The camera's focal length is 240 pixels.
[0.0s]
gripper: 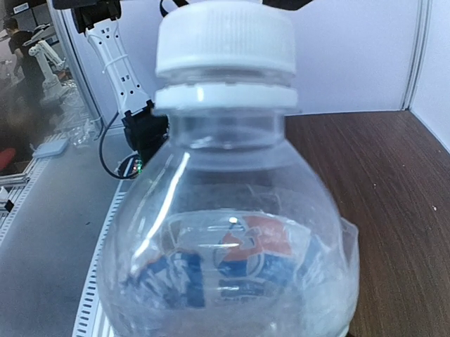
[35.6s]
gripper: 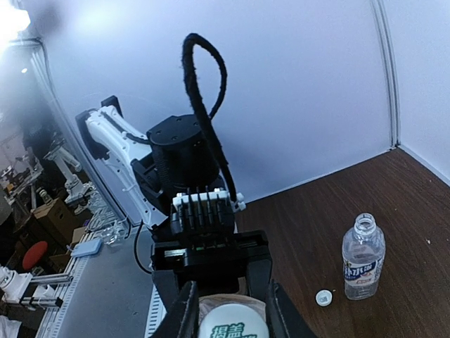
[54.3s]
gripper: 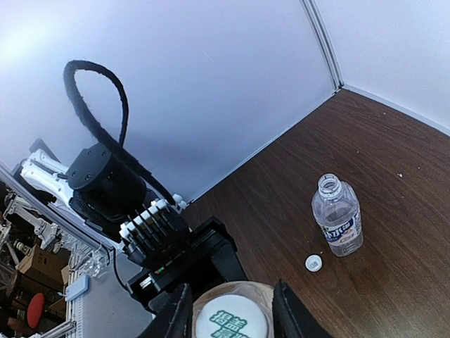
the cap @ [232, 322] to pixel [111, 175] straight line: 16 cm
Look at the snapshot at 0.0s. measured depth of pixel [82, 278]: 33 cm
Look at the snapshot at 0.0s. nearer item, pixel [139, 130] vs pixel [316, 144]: pixel [139, 130]
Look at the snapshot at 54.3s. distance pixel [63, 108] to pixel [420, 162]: 84 cm
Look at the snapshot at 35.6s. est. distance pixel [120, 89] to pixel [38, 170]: 323 cm
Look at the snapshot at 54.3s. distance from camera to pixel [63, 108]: 49 cm
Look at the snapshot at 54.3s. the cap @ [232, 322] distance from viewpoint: 8 cm
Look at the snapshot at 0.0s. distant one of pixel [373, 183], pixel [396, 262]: pixel [373, 183]
